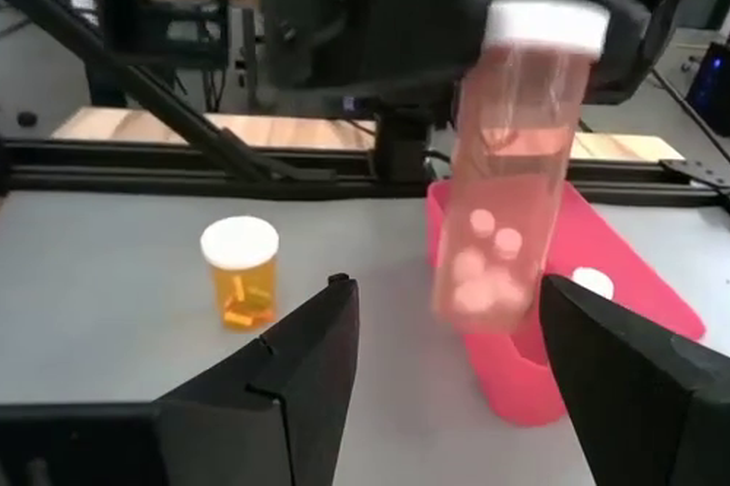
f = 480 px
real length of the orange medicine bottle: 0.076 metres
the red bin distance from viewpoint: 0.251 metres
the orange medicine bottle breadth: 0.038 metres
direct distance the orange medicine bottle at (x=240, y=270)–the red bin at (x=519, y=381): 0.173 metres
